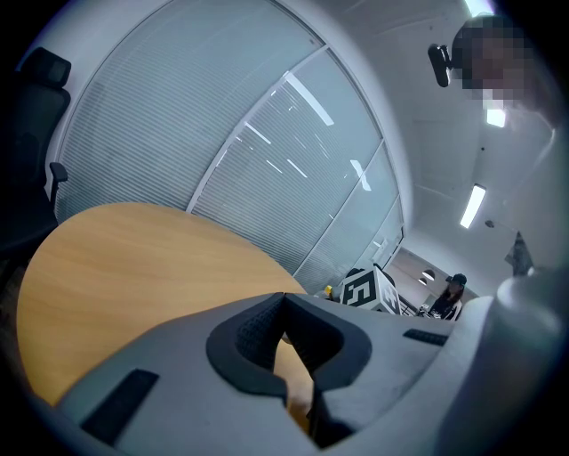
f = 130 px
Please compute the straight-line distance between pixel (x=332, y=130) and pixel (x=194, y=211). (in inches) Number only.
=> 46.0
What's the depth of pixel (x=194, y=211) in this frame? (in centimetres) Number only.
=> 73.2
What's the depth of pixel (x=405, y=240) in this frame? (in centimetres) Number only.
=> 284.8
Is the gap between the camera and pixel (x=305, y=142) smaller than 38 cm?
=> no
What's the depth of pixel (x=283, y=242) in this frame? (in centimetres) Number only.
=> 113.0
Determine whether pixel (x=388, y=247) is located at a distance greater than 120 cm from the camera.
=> yes
